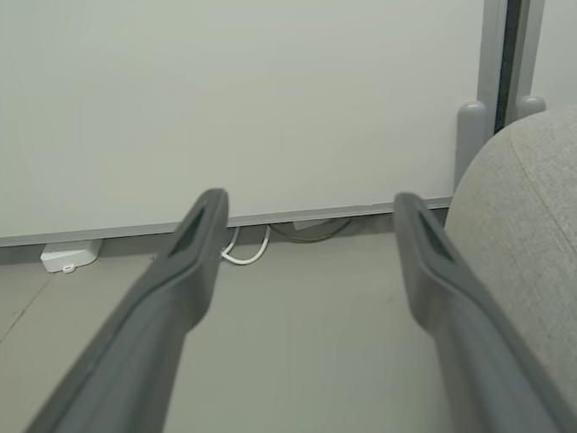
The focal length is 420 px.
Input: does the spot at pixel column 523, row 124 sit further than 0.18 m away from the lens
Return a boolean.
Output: True
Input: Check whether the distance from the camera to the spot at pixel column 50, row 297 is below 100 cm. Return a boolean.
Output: True
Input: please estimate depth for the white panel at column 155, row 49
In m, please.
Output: Roughly 0.562 m
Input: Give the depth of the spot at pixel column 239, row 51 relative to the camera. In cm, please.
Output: Roughly 55.6 cm
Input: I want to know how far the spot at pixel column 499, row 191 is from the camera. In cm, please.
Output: Roughly 28.1 cm
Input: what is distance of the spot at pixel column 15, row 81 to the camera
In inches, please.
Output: Roughly 23.9 in
